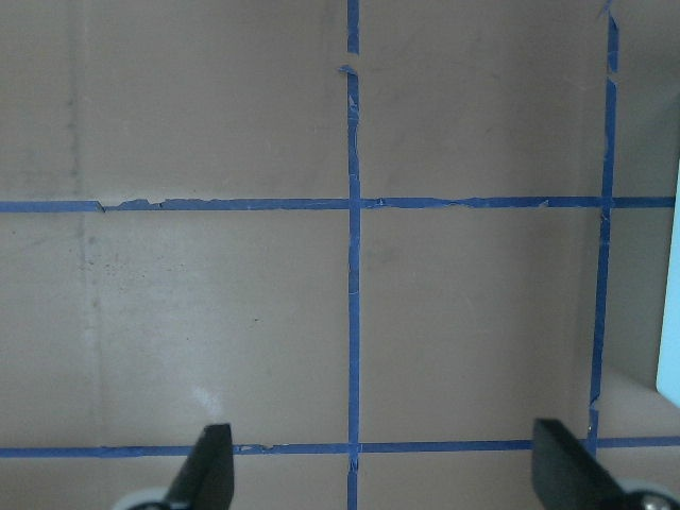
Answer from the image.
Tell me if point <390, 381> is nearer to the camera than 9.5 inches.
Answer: nope
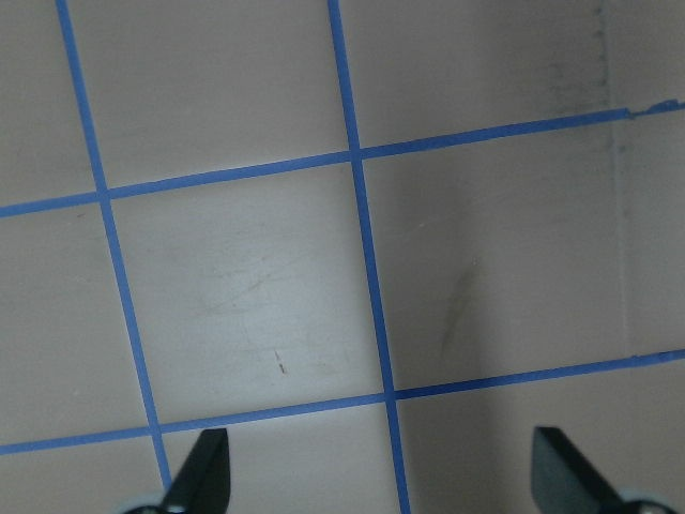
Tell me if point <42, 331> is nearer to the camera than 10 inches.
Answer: nope
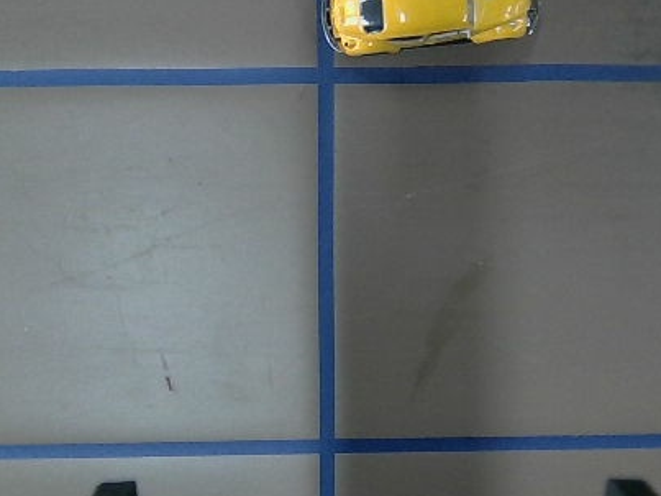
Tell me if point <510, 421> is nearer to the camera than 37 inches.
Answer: yep
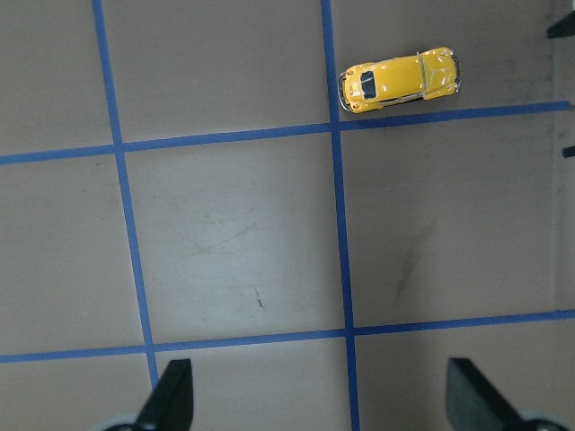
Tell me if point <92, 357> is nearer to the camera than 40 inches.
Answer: yep
